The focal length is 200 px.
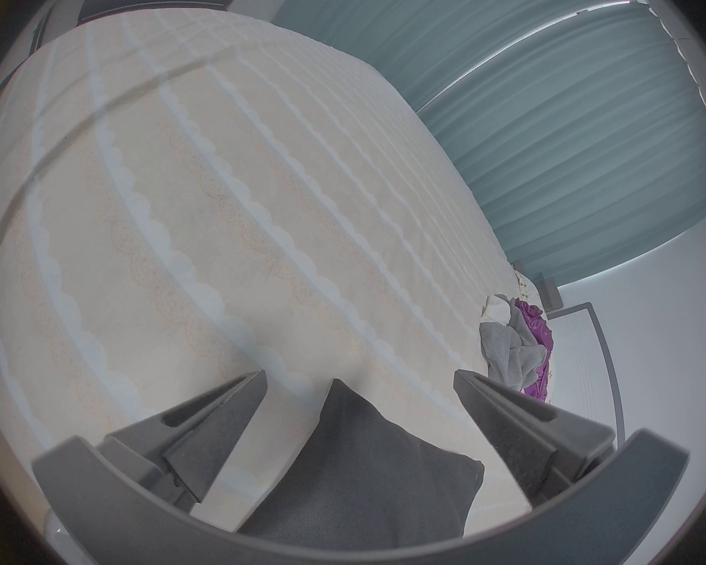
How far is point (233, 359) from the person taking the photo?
11.6cm

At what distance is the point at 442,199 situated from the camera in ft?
1.593

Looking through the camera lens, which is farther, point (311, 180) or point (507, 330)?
point (507, 330)

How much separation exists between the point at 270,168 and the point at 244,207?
57 millimetres

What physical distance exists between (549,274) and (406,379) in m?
1.868

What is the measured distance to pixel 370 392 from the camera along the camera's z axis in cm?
17.1

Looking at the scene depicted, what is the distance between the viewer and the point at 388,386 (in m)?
0.185

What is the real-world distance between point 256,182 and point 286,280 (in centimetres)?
9.6

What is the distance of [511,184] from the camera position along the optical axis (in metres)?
1.026

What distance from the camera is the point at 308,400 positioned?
0.137 m

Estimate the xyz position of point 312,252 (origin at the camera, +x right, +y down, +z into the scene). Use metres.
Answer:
(-0.037, -0.027, 0.180)

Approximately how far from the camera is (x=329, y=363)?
0.157m

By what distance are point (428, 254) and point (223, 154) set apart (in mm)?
306

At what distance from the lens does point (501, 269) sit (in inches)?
29.64

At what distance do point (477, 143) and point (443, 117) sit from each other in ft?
0.891

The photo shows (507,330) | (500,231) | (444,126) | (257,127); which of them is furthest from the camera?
(500,231)

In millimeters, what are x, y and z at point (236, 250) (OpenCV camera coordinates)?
(-86, -23, 138)

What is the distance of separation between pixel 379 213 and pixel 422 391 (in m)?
0.232

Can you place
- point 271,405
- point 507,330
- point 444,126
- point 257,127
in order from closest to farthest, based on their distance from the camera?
point 271,405 < point 257,127 < point 507,330 < point 444,126

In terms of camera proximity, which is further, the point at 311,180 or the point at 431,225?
the point at 431,225

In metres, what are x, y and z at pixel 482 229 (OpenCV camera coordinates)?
(0.542, -0.219, 0.747)

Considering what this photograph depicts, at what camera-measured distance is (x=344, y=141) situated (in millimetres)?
275

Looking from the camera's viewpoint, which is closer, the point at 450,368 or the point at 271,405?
the point at 271,405
